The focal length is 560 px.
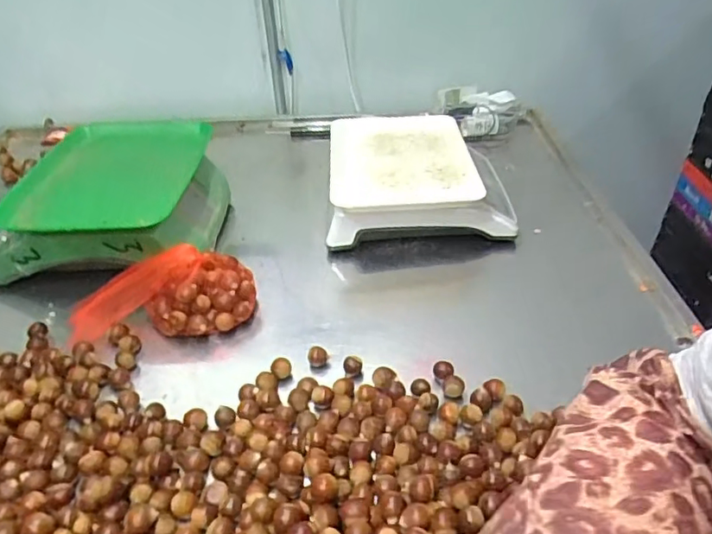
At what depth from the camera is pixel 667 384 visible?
355 mm

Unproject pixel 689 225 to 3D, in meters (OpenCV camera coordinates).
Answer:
(0.786, -0.097, 1.252)

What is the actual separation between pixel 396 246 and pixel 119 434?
1.382ft

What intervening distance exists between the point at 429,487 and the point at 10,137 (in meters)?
1.015

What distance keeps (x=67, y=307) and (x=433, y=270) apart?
0.513 m

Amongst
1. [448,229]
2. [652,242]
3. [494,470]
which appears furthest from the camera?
[652,242]

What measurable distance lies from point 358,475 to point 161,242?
39.5 cm

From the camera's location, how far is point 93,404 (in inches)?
23.46

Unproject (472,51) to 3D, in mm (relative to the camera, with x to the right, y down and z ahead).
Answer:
(204, -376, 959)

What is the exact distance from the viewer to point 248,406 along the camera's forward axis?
57.9 centimetres

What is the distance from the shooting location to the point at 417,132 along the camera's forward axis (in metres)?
0.913

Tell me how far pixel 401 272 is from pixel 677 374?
50.0cm

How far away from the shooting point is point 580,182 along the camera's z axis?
1101 mm

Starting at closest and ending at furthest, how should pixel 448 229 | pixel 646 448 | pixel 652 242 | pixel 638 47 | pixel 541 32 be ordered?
pixel 646 448, pixel 448 229, pixel 541 32, pixel 638 47, pixel 652 242

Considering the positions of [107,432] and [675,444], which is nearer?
[675,444]

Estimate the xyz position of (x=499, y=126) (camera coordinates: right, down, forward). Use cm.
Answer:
(27.6, -27.0, 105.2)

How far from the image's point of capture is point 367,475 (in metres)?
0.503

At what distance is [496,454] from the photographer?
1.676ft

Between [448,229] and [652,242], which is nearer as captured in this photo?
[448,229]

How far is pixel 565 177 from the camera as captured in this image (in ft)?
3.633

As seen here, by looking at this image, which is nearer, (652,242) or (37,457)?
(37,457)

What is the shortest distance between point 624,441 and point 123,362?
52.0cm

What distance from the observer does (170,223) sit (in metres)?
0.733
